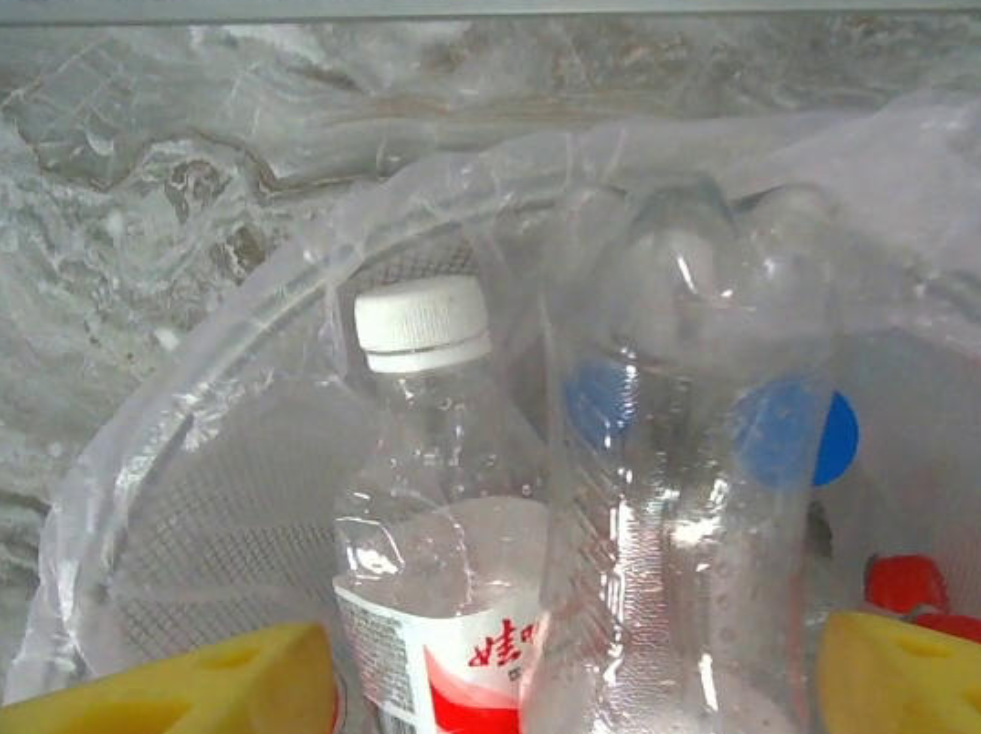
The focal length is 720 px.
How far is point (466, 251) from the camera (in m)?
0.17
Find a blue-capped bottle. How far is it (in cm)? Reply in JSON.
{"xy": [653, 581], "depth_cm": 13.4}
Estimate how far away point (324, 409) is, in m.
0.19
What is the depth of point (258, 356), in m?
0.17
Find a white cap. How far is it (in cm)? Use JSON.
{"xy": [417, 325], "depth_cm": 16.9}
